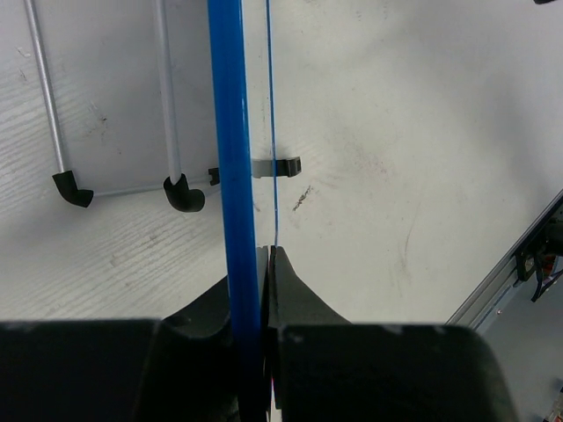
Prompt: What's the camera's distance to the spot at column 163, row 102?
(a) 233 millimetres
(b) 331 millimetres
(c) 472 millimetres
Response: a

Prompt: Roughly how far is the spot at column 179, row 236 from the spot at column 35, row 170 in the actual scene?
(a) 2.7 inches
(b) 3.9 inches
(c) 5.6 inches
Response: b

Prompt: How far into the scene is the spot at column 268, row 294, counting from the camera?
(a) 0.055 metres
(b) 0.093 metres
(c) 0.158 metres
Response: b

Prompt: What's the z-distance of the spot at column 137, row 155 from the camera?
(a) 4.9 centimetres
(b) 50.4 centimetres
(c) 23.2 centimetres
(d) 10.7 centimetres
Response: c

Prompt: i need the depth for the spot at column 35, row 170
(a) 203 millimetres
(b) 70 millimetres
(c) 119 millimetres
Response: a

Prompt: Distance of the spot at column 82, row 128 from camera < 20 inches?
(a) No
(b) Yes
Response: b

